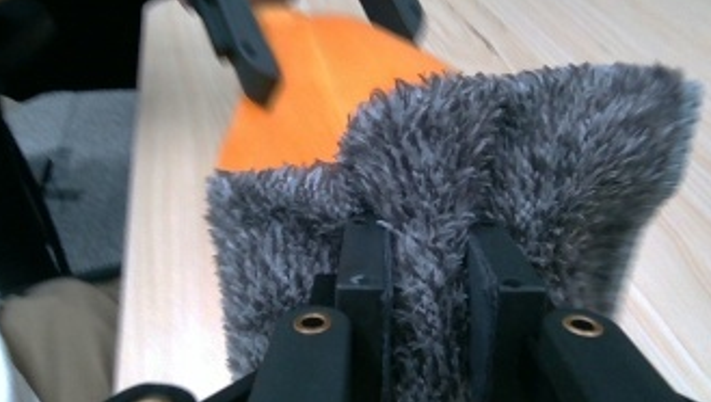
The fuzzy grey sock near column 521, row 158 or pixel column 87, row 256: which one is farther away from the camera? Pixel column 87, row 256
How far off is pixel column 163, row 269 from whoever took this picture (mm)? 235 millimeters
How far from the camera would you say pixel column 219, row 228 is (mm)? 92 millimeters
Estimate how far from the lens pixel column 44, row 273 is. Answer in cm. 49.0 centimeters
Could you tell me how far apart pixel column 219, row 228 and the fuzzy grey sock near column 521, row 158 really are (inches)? 2.4 inches
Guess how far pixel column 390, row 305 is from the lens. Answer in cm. 7.6 centimeters
